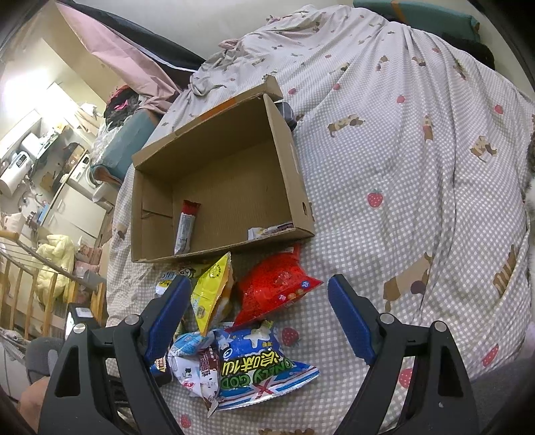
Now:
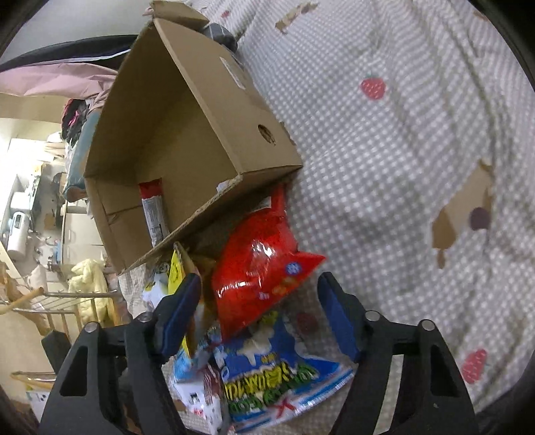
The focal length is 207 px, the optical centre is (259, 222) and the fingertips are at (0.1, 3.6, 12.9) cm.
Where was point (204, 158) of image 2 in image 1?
[245, 206]
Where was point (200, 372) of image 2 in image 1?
[201, 352]
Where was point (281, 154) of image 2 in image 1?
[308, 224]
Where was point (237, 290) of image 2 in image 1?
[263, 292]
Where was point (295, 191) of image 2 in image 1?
[306, 249]
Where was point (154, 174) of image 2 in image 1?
[194, 198]
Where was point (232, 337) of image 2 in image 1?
[245, 324]
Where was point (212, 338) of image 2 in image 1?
[225, 324]
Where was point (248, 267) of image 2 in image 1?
[275, 280]
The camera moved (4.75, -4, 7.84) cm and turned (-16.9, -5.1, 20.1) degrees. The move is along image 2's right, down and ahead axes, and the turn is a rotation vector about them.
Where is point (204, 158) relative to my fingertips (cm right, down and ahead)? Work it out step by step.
Match in image 1: (245, 206)
Lens distortion: too large to triangulate
Depth ≈ 23.0 cm
Right of the camera ≈ -6.5 cm
Down from the camera ≈ -7.6 cm
Offset = (right, down, depth) − fingertips = (-6.5, -7.6, 23.0) − (0.1, 3.6, 12.9) = (-6.6, -11.2, 10.1) cm
Between the fingers? no
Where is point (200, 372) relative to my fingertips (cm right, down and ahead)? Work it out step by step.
Match in image 1: (201, 352)
Lens distortion: too large to triangulate
Depth ≈ 13.7 cm
Right of the camera ≈ -5.0 cm
Down from the camera ≈ 12.8 cm
Offset = (right, down, depth) − fingertips = (-5.0, 12.8, 13.7) − (0.1, 3.6, 12.9) = (-5.1, 9.2, 0.8) cm
Between the fingers? no
